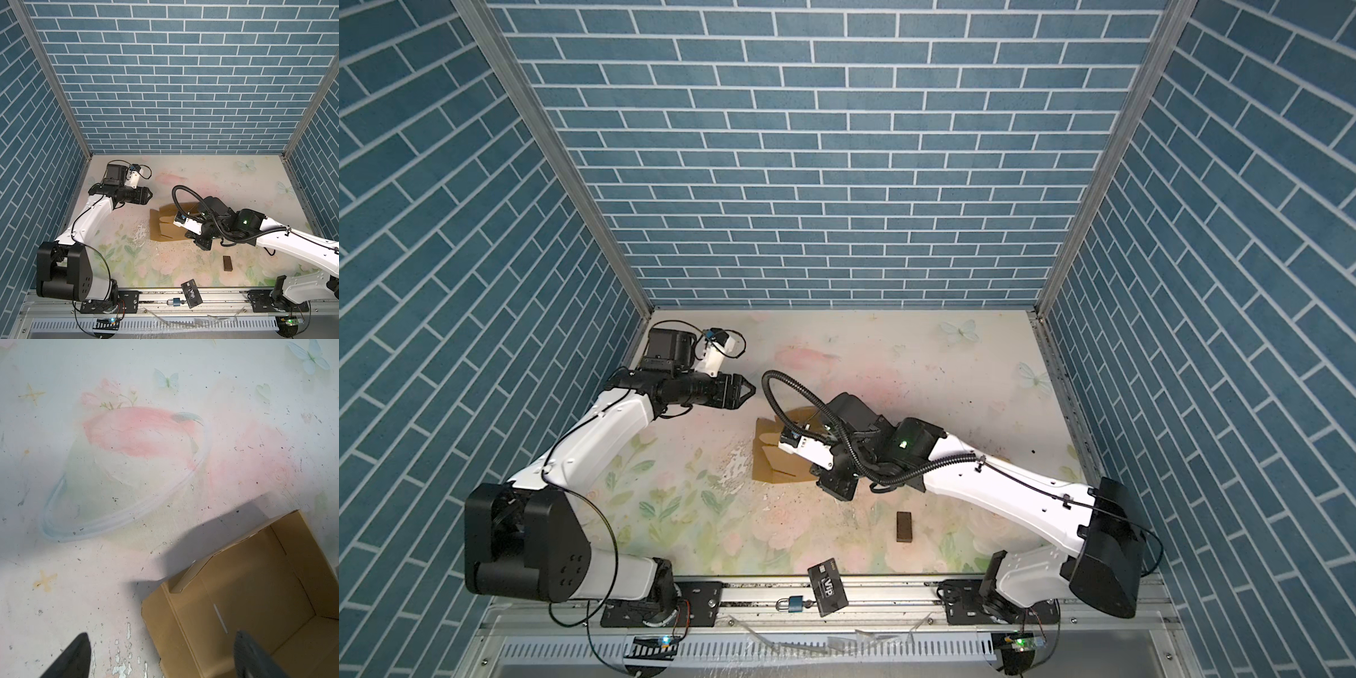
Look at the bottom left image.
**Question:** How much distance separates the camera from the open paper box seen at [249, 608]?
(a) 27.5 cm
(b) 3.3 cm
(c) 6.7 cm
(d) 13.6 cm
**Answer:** (a)

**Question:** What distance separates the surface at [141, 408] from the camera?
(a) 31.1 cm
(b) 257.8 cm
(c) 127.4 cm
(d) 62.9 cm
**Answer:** (a)

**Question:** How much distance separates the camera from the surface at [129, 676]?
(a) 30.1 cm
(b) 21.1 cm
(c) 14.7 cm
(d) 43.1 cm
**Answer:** (b)

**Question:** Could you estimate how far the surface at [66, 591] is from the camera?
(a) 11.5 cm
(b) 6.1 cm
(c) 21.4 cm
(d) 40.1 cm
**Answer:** (c)

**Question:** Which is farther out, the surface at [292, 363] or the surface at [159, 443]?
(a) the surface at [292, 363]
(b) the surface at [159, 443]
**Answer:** (a)

